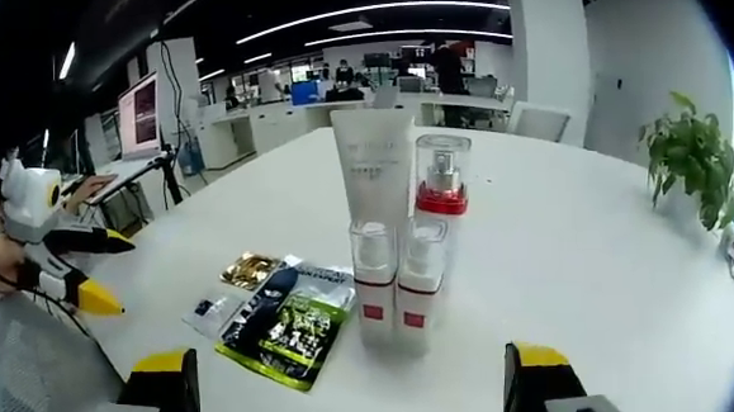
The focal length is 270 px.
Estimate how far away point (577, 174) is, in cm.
52.9
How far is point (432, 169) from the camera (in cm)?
17.7
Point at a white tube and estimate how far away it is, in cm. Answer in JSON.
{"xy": [372, 137], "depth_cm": 18.1}
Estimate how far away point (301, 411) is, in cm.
17.7
